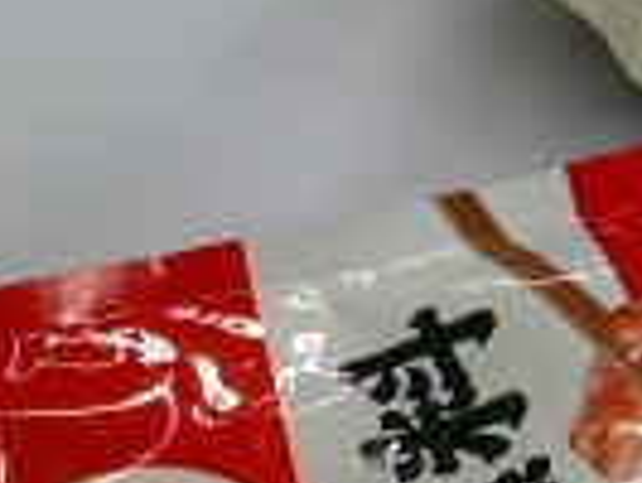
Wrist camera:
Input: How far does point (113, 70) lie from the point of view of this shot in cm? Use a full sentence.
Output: The image puts point (113, 70) at a depth of 22.2 centimetres.
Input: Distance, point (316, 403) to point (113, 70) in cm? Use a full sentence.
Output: The Euclidean distance from point (316, 403) to point (113, 70) measures 9.3 centimetres.
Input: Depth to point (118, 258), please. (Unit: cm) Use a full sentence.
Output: The scene depth at point (118, 258) is 19.5 centimetres.
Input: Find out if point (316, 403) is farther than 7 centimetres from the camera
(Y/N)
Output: Y
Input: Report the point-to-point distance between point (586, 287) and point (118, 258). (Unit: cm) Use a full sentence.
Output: The Euclidean distance from point (586, 287) to point (118, 258) measures 8.5 centimetres.
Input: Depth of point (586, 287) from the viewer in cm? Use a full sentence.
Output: Point (586, 287) sits 16.9 centimetres from the camera.
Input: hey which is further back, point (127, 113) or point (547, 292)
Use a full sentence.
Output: Of point (127, 113) and point (547, 292), the more remote from the camera is point (127, 113).
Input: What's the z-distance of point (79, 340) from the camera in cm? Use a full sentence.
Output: The camera sees point (79, 340) at a depth of 17.5 centimetres.
